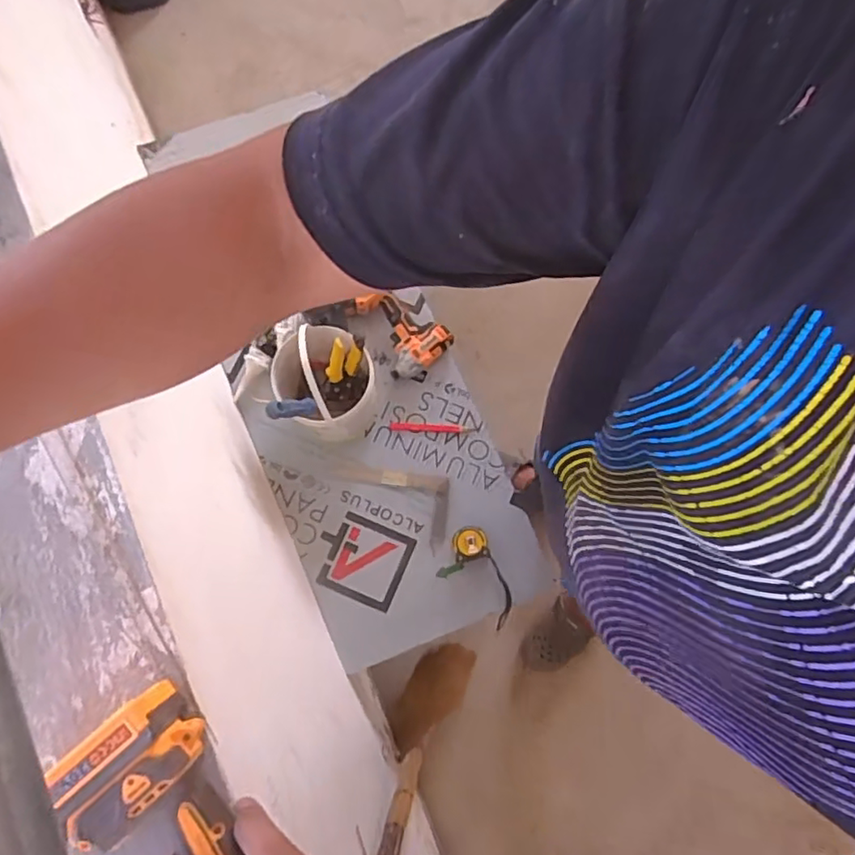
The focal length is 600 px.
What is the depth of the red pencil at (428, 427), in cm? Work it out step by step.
Edges: (389, 426), (468, 429)
True size across the line of sight ≈ 15.9 cm
Apparent size = sqrt((468 - 389)^2 + (429 - 426)^2) = 79 px
Distance = focal length * true size / apparent size = 600 * 15.9 / 79 = 120.8 cm
